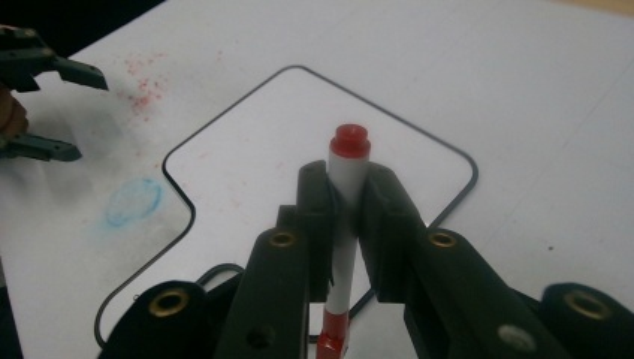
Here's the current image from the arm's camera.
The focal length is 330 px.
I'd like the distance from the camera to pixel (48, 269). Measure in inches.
Around 10 in
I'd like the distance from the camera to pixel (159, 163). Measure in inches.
Around 11 in
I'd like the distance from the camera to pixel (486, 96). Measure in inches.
Around 10 in
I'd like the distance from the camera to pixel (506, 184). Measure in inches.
Around 8 in
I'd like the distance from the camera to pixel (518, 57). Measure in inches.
Around 11 in
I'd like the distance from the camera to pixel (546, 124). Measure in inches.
Around 9 in
